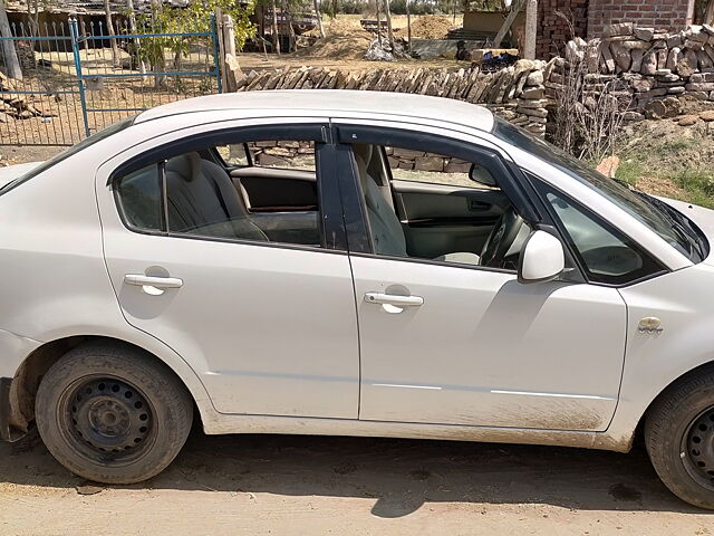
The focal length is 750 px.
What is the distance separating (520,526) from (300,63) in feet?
92.0

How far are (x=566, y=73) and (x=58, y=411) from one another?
851cm

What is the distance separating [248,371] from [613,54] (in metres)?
8.65

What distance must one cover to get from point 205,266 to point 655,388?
1.91 meters

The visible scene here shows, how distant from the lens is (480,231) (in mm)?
4133

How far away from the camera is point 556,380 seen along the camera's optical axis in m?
3.11

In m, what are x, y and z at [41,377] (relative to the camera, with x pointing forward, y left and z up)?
(3.40, 1.43, -0.50)

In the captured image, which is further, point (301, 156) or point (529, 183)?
point (301, 156)

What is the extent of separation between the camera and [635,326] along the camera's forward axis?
119 inches

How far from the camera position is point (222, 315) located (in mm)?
3121

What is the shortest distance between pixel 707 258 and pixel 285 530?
210 cm

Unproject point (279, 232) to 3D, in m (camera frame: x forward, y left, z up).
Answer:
(3.28, 0.34, 0.15)

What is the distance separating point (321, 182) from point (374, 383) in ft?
2.88

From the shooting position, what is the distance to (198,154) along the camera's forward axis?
3410mm

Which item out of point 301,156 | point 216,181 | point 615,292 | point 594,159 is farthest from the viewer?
point 594,159

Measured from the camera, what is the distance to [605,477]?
3.52 m

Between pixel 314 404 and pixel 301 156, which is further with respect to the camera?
pixel 301 156

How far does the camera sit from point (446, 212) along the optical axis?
14.1 ft

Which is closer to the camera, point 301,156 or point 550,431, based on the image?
point 550,431

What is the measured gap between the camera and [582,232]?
3104 mm

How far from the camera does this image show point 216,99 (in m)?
3.60

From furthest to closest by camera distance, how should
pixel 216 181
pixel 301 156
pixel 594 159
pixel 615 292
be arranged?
pixel 594 159, pixel 301 156, pixel 216 181, pixel 615 292

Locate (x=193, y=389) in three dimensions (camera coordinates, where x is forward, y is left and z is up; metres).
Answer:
(3.25, 0.71, -0.52)
